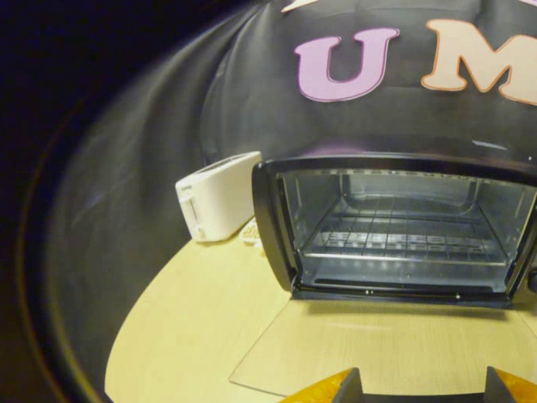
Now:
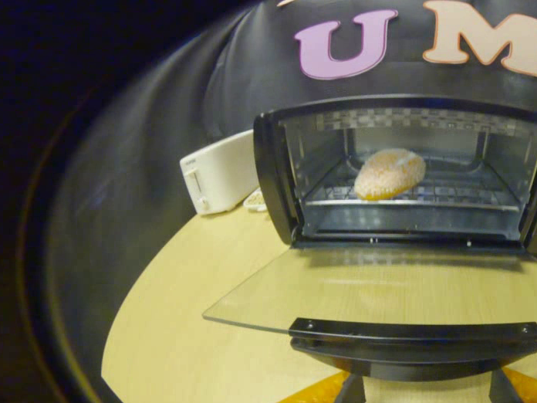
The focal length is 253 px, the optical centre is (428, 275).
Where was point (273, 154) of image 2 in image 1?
[272, 206]
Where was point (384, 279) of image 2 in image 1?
[378, 328]
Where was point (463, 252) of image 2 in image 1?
[452, 303]
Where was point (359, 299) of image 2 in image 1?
[355, 347]
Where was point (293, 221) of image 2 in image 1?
[292, 270]
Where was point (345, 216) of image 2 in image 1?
[342, 266]
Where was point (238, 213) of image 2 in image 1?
[234, 244]
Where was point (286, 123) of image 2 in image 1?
[284, 175]
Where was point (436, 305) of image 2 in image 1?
[426, 354]
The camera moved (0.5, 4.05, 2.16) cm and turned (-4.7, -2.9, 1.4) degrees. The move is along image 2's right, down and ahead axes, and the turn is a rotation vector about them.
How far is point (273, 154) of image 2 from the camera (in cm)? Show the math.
Same point in image 1: (272, 206)
Lens distortion: too large to triangulate
Depth by eye ≈ 16.7 cm
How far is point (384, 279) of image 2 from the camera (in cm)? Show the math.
Same point in image 1: (378, 328)
Lens distortion: too large to triangulate
Depth by eye ≈ 25.1 cm
